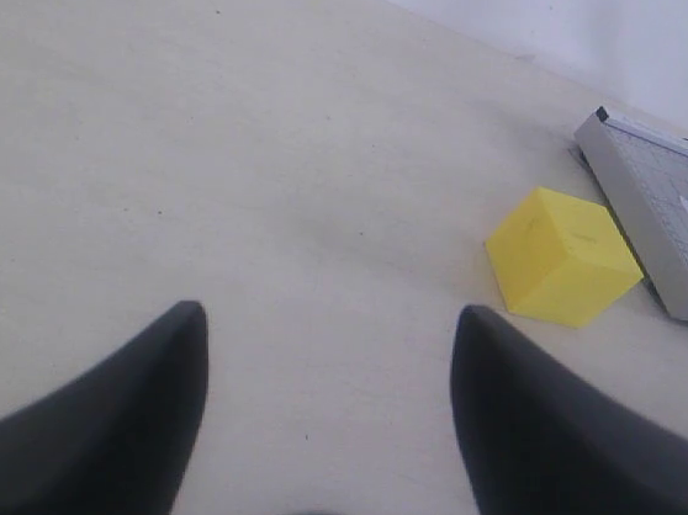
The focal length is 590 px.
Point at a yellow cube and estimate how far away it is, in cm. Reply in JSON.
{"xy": [562, 263], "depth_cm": 35.3}
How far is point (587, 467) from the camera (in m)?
0.067
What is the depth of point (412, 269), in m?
0.378
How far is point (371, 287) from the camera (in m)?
0.352
